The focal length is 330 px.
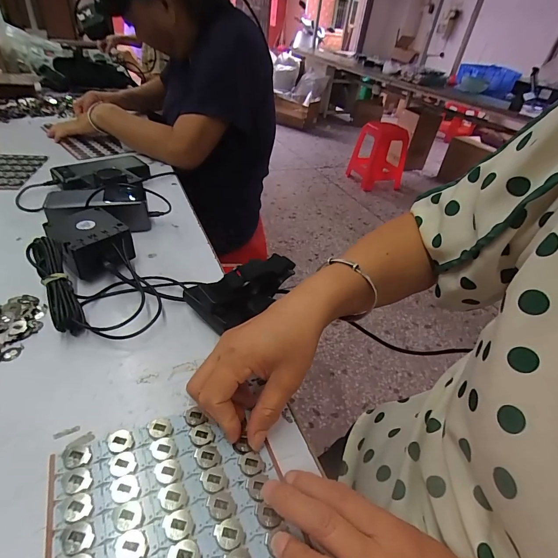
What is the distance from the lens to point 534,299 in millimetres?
202

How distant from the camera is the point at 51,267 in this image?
350 millimetres

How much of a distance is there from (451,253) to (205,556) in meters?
0.312

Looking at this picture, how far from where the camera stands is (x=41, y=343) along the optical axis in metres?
0.335

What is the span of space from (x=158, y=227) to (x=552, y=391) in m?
0.498

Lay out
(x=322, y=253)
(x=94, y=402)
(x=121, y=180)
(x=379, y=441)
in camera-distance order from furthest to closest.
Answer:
1. (x=322, y=253)
2. (x=121, y=180)
3. (x=379, y=441)
4. (x=94, y=402)

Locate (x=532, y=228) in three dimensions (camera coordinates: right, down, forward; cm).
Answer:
(18.1, -3.6, 23.9)

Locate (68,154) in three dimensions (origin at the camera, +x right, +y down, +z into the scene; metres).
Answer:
(-0.451, -0.266, 0.717)

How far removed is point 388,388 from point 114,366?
43.97 inches

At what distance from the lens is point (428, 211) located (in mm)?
358

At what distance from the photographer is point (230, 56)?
0.779m

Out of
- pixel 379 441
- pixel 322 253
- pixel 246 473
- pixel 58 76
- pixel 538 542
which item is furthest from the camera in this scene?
pixel 322 253

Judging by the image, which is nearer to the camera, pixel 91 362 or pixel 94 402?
pixel 94 402

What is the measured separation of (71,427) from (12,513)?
6.1 centimetres

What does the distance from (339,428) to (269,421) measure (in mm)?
889

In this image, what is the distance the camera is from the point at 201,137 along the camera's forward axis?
0.698 meters

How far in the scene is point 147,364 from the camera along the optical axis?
329 mm

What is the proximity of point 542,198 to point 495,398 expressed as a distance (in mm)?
136

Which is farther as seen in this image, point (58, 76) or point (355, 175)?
point (355, 175)

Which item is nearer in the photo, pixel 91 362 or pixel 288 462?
pixel 288 462

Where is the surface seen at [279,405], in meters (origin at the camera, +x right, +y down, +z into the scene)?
(0.000, 0.101, 0.267)

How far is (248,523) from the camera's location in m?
0.235

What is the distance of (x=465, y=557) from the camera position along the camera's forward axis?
0.218 m
